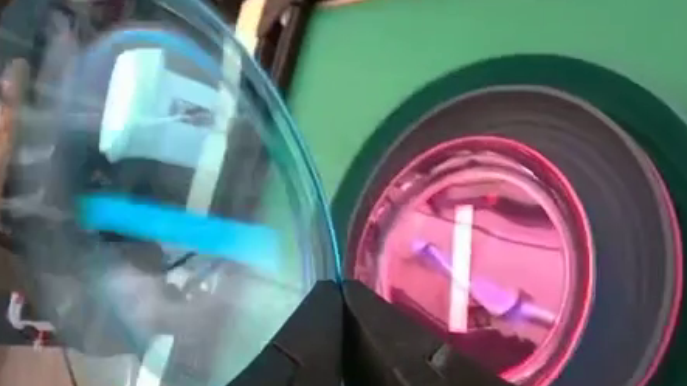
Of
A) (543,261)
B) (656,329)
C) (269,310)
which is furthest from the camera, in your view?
(543,261)

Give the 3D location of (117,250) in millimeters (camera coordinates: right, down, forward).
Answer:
(-79, 20, 167)

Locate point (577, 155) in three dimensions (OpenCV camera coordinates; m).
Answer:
(0.112, -0.018, 0.256)

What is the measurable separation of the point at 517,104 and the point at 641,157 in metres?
0.071

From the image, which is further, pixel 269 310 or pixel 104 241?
pixel 104 241

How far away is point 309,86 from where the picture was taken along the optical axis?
50.5cm

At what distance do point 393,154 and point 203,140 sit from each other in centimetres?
21.4

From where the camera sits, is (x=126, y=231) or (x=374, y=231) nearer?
(x=126, y=231)

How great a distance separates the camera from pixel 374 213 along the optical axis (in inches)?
13.73

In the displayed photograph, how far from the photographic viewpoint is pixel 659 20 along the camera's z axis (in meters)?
0.279

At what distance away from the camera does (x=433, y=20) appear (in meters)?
0.398

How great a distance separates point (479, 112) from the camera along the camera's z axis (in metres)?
0.303

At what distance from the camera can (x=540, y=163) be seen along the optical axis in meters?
0.271

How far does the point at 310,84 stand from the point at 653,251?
35.0cm

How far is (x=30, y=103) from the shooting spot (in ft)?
0.575

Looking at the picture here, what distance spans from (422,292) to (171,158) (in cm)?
20.9

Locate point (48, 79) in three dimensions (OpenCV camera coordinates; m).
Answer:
(-0.106, -0.041, 0.170)

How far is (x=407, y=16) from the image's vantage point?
1.383ft

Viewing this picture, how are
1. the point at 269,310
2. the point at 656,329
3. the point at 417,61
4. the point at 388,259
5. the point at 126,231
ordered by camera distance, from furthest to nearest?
the point at 417,61, the point at 388,259, the point at 656,329, the point at 126,231, the point at 269,310

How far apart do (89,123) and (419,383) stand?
150 millimetres

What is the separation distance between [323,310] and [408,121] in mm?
267

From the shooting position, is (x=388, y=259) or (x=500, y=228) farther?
(x=388, y=259)

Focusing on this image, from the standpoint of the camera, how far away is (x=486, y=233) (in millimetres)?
297
